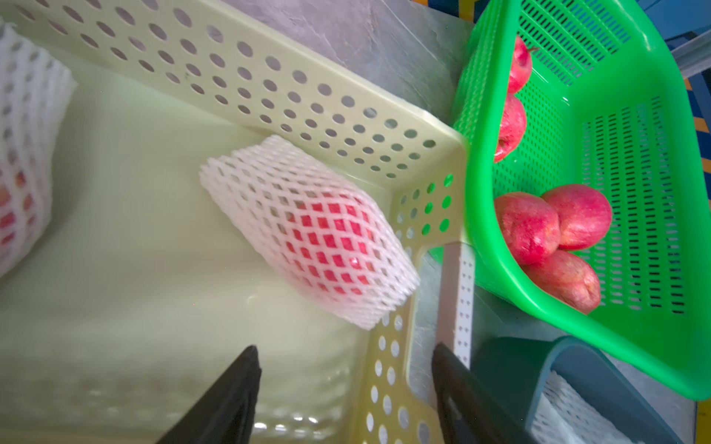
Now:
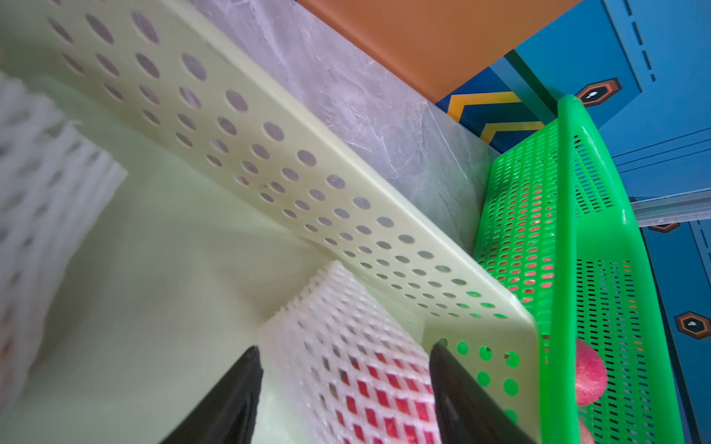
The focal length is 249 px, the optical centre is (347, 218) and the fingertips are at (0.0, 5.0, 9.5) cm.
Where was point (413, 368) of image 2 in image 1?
[342, 197]
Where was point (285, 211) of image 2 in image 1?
[217, 98]
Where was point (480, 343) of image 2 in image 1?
[427, 182]
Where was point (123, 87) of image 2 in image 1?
[58, 17]
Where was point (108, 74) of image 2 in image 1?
[44, 8]
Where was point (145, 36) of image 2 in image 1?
out of view
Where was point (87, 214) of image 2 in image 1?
[56, 105]
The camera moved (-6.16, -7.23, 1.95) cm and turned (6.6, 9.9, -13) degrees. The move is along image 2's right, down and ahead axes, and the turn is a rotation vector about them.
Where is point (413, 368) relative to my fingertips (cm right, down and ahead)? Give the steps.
Same point in image 1: (342, 197)
Lens distortion: small
Without the rotation = (342, 197) rotated by (-6.6, -9.9, 13) degrees = (300, 220)
Disparity in y = 220 - 368 = -148 px
Pixels from centre = 220 - 218 = 2 px
Depth = (focal length × move down - pixels from centre × move ahead) / disparity = (249 × (-7.23) - 2 × 1.95) / (-148) = (-1800.27 - 3.9) / (-148) = -1804.17 / (-148) = 12.2 cm
Right of the camera ≈ 3.2 cm
Down from the camera ≈ 6.9 cm
Offset = (right, down, depth) - fingertips = (3.2, 6.9, 12.2) - (0.0, 5.0, 9.5) = (3.2, 1.9, 2.7) cm
Between the fingers? no
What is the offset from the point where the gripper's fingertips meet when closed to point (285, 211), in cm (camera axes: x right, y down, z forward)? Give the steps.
Same point in image 1: (217, 98)
Lens distortion: small
Without the rotation = (217, 98) rotated by (-6.6, -9.9, 13) degrees = (196, 90)
Disparity in y = 90 - 211 = -121 px
Pixels from centre = 90 - 218 = -128 px
Depth = (focal length × move down - pixels from centre × move ahead) / disparity = (249 × (-7.23) - (-128) × 1.95) / (-121) = (-1800.27 - (-249.6)) / (-121) = -1550.67 / (-121) = 12.8 cm
Right of the camera = (x - centre x) × depth / focal length = (285 - 347) × 12.8 / 249 = -3.2 cm
Down from the camera = (y - centre y) × depth / focal length = (211 - 218) × 12.8 / 249 = -0.4 cm
Offset = (right, down, depth) - fingertips = (-3.2, -0.4, 12.8) - (0.0, 5.0, 9.5) = (-3.2, -5.4, 3.3) cm
Between the fingers? no
